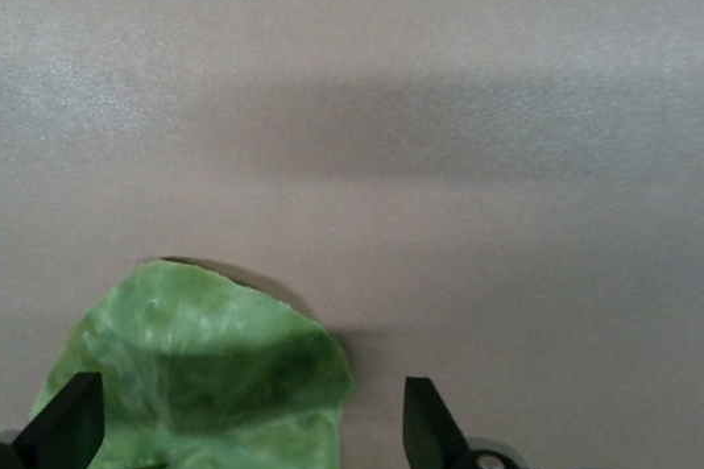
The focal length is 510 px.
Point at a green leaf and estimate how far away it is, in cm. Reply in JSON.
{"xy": [227, 386], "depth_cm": 16.7}
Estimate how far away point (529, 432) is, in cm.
17.9
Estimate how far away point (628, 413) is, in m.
0.18
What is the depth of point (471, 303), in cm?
17.0
